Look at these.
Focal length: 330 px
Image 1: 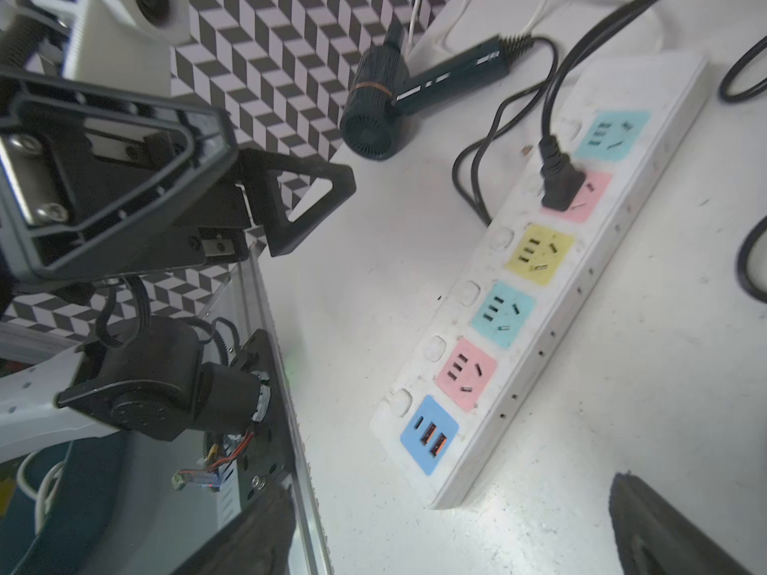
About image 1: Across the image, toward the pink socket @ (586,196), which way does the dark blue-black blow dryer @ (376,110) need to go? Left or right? right
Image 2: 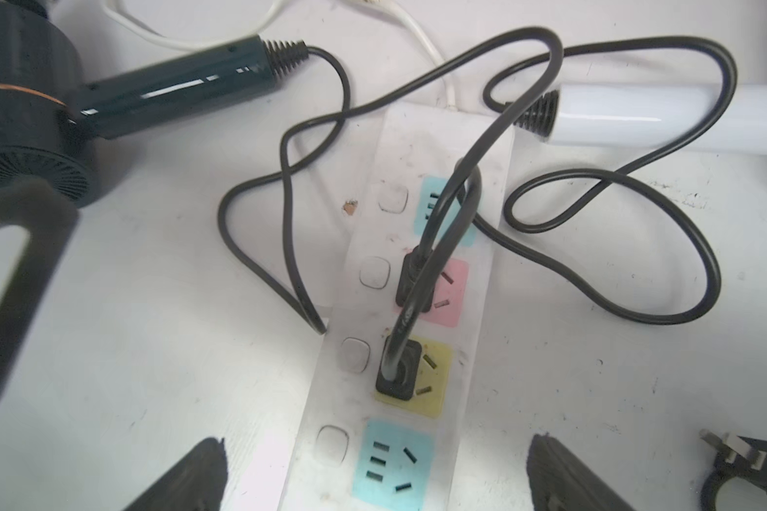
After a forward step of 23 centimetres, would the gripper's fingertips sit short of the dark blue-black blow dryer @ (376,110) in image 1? yes
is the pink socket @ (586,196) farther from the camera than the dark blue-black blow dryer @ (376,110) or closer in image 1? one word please closer
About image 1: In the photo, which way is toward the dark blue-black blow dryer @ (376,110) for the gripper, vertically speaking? up
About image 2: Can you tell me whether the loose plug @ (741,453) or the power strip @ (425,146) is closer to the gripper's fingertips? the power strip
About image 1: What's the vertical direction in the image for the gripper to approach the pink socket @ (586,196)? up
